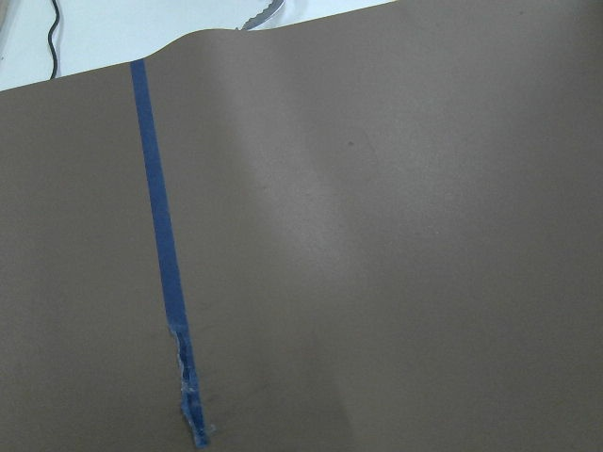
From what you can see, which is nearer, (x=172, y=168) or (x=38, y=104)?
(x=172, y=168)

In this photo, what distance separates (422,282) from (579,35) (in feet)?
0.742

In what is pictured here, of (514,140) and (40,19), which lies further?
(40,19)

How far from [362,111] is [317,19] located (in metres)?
0.094

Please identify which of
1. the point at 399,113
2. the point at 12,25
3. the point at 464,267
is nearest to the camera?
the point at 464,267

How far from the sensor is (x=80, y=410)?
0.685 feet

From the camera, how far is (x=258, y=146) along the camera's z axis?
0.902ft

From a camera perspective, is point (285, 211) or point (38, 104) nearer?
point (285, 211)

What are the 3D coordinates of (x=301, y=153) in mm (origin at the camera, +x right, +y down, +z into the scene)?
(-1, -47, 272)

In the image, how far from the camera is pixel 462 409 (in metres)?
0.203

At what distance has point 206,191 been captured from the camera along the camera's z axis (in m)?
0.261

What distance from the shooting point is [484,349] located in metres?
0.214

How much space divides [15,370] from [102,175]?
0.386ft

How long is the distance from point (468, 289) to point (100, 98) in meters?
0.264

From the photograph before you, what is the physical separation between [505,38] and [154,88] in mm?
249

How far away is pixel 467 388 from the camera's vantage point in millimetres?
207

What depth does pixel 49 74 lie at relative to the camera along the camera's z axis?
1.497 ft

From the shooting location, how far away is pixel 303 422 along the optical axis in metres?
0.203

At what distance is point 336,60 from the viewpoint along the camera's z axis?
306 millimetres

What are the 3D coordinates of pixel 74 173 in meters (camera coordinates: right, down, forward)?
(-0.140, -0.034, 0.271)

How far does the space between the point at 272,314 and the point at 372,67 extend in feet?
0.606

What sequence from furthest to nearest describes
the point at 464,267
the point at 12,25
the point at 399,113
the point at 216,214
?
the point at 12,25 → the point at 399,113 → the point at 216,214 → the point at 464,267

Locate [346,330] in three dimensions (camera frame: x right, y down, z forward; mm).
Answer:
(22, 52, 221)
